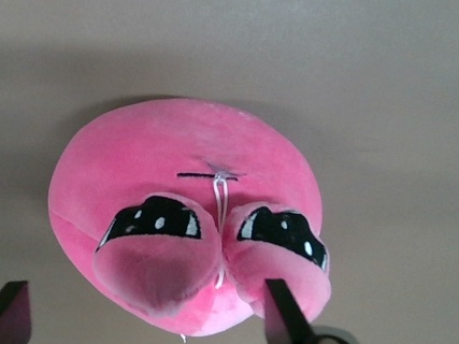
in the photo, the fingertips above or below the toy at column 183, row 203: below
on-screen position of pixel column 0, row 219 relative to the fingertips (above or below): above
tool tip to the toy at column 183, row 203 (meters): 0.055
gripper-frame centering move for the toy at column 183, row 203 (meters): right by 0.016; up by 0.020
